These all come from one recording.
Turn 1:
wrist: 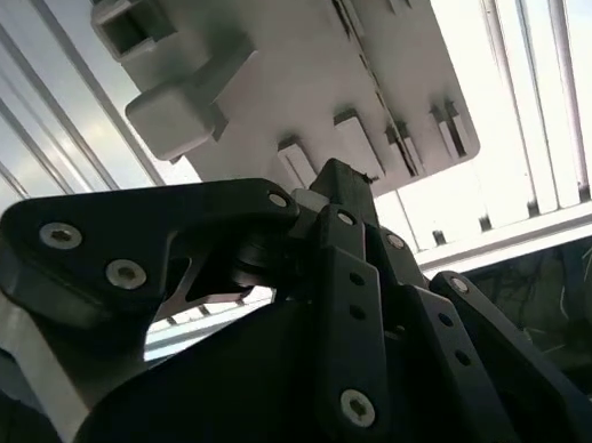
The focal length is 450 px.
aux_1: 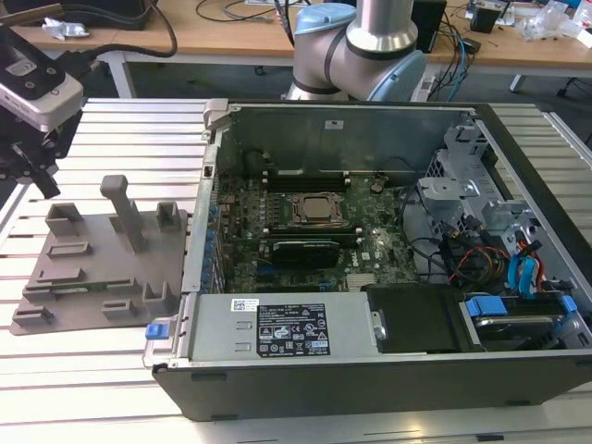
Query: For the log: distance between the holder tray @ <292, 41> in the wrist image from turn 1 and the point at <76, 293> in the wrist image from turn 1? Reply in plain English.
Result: Just about 11 inches.
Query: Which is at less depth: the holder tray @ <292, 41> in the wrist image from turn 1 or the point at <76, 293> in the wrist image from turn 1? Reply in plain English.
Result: The point at <76, 293> in the wrist image from turn 1 is closer to the camera.
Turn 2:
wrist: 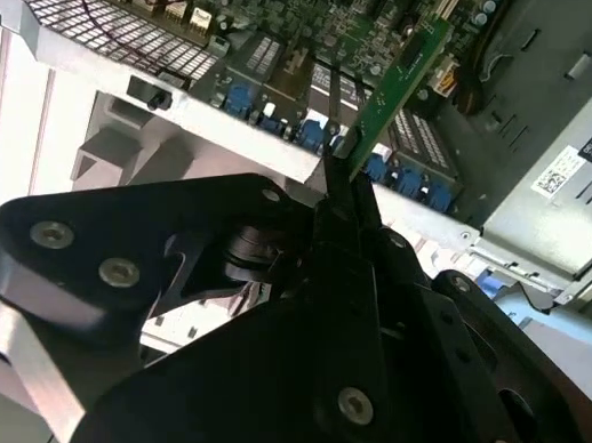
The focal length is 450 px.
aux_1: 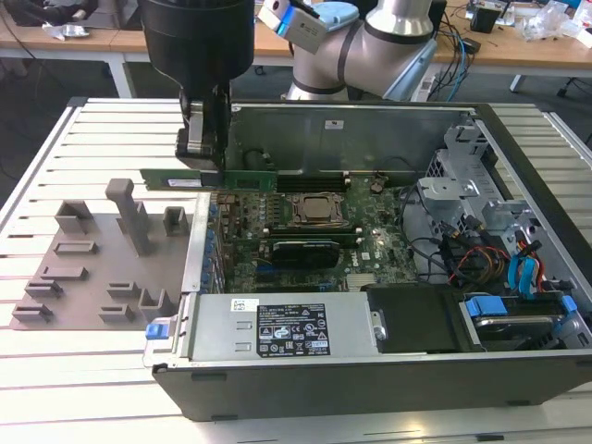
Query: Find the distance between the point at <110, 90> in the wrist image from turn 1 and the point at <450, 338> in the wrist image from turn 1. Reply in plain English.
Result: Around 13 inches, point to point.
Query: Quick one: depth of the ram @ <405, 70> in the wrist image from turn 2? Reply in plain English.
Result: 6 inches from the camera.
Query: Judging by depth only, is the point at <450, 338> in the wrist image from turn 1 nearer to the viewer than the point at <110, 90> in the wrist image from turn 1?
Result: Yes
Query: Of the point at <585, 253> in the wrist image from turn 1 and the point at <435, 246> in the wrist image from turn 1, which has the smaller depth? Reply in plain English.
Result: The point at <435, 246> in the wrist image from turn 1.
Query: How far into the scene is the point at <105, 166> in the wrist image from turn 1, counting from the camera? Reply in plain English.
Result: About 15 inches.
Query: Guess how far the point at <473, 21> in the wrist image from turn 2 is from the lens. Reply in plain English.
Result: The point at <473, 21> in the wrist image from turn 2 sits about 12 inches away.
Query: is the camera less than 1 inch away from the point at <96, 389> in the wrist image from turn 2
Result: No
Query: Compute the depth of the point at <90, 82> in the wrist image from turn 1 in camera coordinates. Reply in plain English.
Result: 13 inches from the camera.
